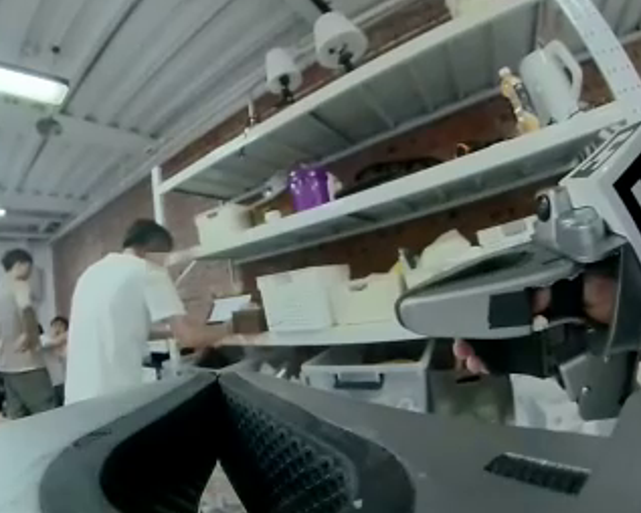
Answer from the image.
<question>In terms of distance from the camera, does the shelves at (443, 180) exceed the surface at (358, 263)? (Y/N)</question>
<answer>N</answer>
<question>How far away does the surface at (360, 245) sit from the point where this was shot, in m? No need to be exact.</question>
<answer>That's 1.7 meters.</answer>
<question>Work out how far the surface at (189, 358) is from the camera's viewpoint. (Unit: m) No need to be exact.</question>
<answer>Around 1.4 meters.</answer>
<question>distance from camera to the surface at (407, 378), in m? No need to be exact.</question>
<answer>I'd say 1.0 meters.</answer>
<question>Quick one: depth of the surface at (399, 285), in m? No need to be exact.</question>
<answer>Roughly 1.0 meters from the viewpoint.</answer>
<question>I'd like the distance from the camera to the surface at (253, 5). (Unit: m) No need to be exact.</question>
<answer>1.6 meters or so.</answer>
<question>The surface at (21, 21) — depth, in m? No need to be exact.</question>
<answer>Estimated at 0.9 meters.</answer>
